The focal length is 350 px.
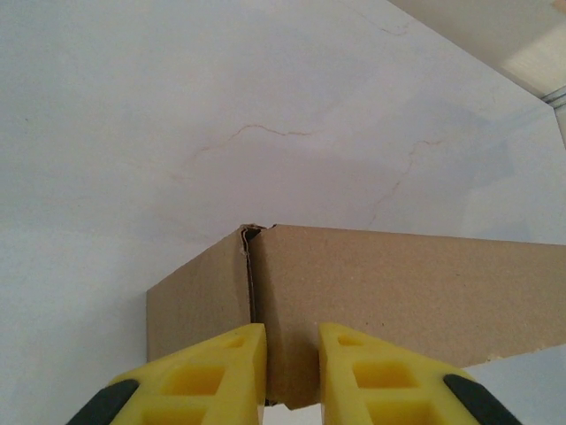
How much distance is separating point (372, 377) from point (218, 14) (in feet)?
1.166

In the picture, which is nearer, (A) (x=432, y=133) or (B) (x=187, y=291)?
(B) (x=187, y=291)

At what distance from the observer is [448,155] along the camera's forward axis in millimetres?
470

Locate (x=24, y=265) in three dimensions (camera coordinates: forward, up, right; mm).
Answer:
(201, -31, -152)

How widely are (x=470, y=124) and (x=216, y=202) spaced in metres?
0.442

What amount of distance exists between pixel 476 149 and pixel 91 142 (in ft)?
1.655

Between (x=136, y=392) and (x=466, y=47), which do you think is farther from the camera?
(x=466, y=47)

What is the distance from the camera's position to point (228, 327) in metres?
0.114

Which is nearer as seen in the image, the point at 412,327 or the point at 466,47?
the point at 412,327

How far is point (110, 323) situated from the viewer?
0.214m

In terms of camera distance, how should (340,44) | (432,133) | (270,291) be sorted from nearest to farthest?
(270,291)
(340,44)
(432,133)

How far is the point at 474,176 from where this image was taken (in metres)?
0.489

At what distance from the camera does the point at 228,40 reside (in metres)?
0.331

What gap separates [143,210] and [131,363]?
3.94 inches

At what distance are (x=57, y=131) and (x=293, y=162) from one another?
187 millimetres

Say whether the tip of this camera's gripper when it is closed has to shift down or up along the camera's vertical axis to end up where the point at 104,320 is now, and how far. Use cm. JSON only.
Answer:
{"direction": "down", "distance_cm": 3.2}

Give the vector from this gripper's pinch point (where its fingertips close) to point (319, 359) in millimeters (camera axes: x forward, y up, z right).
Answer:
(-6, -2, 8)

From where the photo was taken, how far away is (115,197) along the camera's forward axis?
0.780 ft

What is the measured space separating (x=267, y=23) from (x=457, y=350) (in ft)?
1.167

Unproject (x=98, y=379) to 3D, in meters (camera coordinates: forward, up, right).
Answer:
(0.203, -0.099, -0.109)

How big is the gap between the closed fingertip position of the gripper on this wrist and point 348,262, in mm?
35

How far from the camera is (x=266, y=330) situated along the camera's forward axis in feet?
0.312

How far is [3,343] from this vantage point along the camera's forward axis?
0.611ft

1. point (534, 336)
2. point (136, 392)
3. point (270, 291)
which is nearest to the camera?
point (136, 392)

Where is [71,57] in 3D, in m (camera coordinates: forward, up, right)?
(0.250, 0.113, -0.155)

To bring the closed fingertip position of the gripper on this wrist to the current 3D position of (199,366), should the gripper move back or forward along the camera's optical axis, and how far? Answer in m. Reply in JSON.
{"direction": "back", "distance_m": 0.022}

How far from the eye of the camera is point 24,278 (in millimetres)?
199
